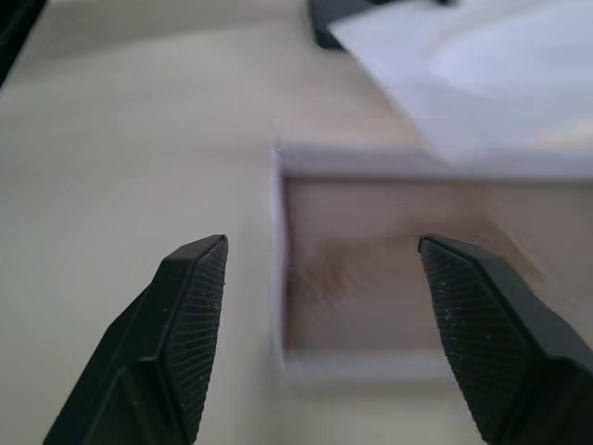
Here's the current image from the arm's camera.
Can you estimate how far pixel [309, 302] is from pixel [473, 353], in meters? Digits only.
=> 0.082
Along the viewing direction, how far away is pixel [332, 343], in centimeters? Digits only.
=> 13.6
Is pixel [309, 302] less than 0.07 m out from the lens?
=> Nope
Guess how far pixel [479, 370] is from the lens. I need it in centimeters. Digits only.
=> 7.0
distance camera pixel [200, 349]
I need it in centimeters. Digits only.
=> 7.3
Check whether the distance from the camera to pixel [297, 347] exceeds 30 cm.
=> Nope
